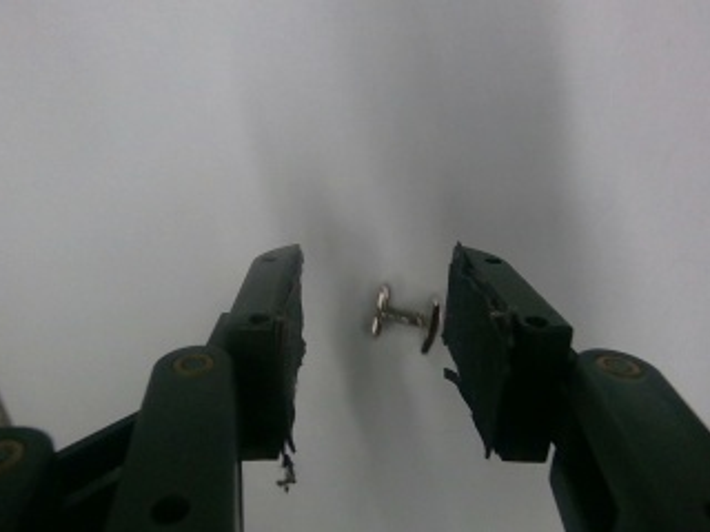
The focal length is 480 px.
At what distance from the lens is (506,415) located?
0.251ft

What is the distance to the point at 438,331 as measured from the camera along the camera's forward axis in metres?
0.158

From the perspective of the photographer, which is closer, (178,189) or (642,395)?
(642,395)

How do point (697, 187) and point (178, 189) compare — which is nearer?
point (178, 189)

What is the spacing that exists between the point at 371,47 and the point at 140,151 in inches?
2.85

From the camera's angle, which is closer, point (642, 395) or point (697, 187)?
point (642, 395)

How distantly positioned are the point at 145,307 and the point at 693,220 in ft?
0.582

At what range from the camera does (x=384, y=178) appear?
14.6cm

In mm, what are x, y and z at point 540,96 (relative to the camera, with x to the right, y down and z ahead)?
(55, -51, 147)

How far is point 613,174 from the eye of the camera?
0.510ft

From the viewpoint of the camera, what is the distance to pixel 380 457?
164 millimetres

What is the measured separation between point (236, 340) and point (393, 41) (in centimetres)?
10.4

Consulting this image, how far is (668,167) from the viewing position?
6.21 inches

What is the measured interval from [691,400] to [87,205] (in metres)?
0.212

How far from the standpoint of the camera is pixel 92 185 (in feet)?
0.442

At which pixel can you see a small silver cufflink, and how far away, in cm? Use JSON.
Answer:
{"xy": [402, 320], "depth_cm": 15.3}

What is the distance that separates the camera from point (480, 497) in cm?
17.3

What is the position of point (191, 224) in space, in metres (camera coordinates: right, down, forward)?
(-0.049, -0.012, 0.141)
